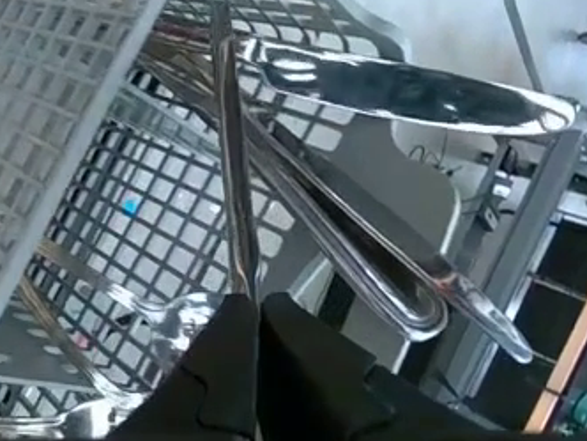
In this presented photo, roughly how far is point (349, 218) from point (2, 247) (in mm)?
101

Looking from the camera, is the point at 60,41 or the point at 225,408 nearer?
the point at 225,408

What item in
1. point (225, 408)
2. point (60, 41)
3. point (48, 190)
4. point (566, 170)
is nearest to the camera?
point (225, 408)

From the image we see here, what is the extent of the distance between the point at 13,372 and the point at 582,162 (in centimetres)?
260.0

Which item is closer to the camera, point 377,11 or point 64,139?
point 64,139

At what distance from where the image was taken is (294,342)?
83 mm

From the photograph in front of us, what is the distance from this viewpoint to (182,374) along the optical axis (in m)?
0.070

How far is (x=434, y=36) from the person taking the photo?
7.561ft

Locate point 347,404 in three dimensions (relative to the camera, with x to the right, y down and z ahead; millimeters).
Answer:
(6, 21, 66)

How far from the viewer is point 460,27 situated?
2.438m

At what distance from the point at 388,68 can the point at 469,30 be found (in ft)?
8.287

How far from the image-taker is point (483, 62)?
8.887 feet

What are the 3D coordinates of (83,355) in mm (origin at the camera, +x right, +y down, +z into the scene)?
(-85, 54, 220)

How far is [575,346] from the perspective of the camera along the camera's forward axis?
6.876 feet

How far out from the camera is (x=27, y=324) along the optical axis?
21.8cm

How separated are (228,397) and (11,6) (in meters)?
0.192

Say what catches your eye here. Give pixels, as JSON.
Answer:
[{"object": "utensil", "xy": [228, 158]}, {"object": "grey wire-mesh caddy", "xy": [7, 177]}]

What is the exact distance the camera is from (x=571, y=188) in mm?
2651
